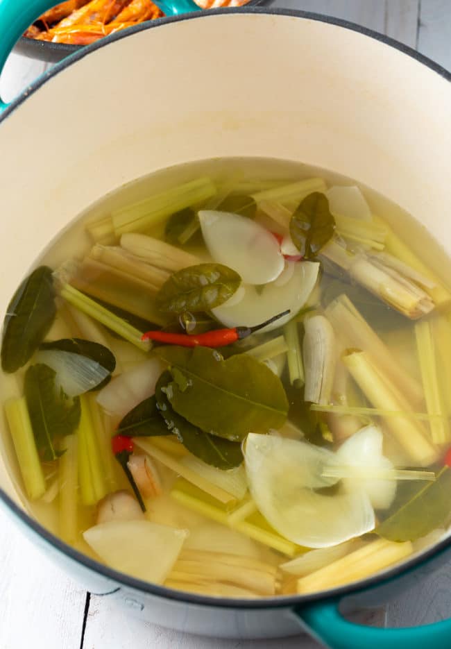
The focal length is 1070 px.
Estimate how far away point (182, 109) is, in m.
0.524
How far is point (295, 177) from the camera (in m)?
0.554
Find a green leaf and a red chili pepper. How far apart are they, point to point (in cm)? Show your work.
Green leaf: pixel (225, 392), depth ≈ 46.4 cm
Red chili pepper: pixel (209, 335), depth ≈ 49.8 cm
Difference in the image plane ≈ 2.5 cm
Depth difference = 49.8 - 46.4 = 3.4 cm
Total distance = √(difference in the image plane² + depth difference²) = √(2.5² + 3.4²) = 4.2 cm
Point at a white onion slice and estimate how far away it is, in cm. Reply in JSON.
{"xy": [298, 497], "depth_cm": 45.3}
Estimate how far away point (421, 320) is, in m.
0.511
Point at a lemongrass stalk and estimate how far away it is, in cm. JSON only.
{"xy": [374, 411], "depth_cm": 48.1}
